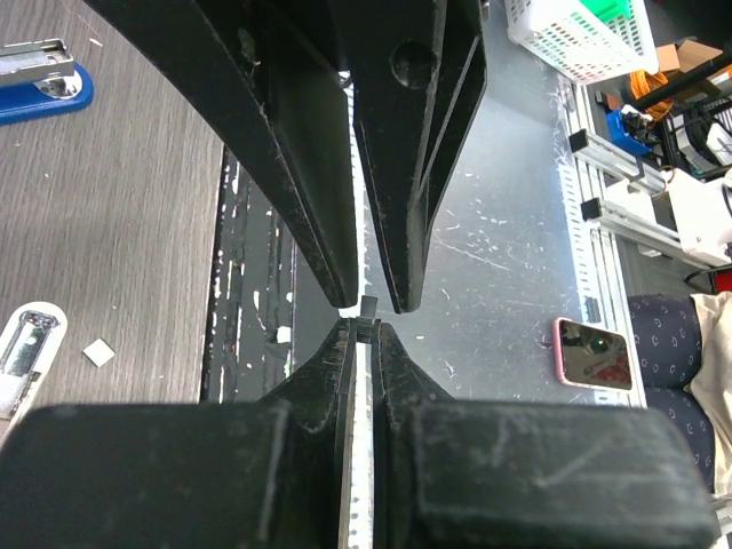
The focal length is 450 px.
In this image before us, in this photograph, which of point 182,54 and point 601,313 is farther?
point 601,313

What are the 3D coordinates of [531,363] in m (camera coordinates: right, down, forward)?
(0.181, 0.095, 0.491)

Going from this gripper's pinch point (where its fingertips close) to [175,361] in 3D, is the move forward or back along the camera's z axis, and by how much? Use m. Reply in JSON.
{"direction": "forward", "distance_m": 0.145}

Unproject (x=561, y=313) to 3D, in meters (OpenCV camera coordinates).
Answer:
(0.238, 0.046, 0.547)

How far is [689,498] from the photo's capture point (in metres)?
0.031

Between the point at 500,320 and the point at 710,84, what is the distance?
2.919 m

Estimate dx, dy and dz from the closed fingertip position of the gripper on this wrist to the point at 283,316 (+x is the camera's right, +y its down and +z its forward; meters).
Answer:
(-0.062, 0.014, 0.195)

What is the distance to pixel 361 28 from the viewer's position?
79 millimetres

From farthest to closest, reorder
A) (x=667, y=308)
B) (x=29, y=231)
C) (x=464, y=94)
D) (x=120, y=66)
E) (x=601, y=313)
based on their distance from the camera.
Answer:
(x=667, y=308)
(x=601, y=313)
(x=120, y=66)
(x=29, y=231)
(x=464, y=94)

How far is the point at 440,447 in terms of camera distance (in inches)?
1.29

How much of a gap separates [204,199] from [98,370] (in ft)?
0.451

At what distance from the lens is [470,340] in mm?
448

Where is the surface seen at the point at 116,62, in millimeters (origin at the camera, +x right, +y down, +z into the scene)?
(-182, -156, 323)

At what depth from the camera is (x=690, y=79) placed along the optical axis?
2.370 m

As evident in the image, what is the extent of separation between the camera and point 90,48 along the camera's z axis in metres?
0.315

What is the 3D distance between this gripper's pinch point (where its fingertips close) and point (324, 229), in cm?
4.0

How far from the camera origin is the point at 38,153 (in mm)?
280

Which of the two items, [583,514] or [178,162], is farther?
[178,162]

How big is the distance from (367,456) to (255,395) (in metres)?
0.103

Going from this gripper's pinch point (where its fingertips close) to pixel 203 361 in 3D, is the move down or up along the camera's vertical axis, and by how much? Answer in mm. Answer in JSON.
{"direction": "down", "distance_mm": 41}

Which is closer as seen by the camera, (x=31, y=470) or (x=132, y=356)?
(x=31, y=470)

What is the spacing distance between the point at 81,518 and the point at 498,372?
1.518ft

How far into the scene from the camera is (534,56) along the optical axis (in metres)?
0.688

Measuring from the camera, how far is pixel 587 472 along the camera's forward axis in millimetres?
32

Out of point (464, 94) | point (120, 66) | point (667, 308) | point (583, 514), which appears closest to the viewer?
point (583, 514)

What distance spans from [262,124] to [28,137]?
26.5 cm

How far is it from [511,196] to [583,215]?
0.160 m
